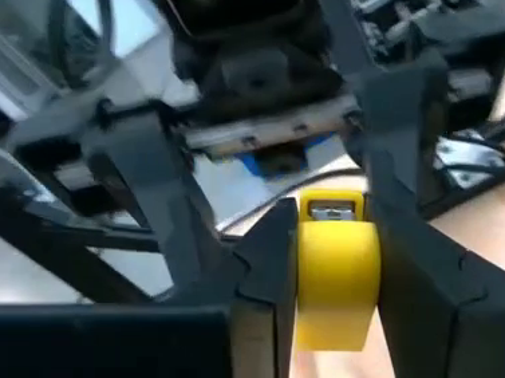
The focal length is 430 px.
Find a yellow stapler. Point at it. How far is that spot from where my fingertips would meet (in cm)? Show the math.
Where the fingertips would meet: at (330, 212), depth ≈ 10.9 cm
Yellow stapler: at (334, 278), depth ≈ 9.1 cm
Forward = object depth − fingertip depth = 9.1 − 10.9 = -1.8 cm
Right of the fingertips ≈ -0.1 cm
Down from the fingertips ≈ 1.1 cm
Straight-line distance = √(forward² + right² + down²) = √((-1.8)² + (-0.1)² + 1.1²) = 2.1 cm
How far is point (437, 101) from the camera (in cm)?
15.4
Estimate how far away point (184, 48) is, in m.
0.165
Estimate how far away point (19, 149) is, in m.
0.163
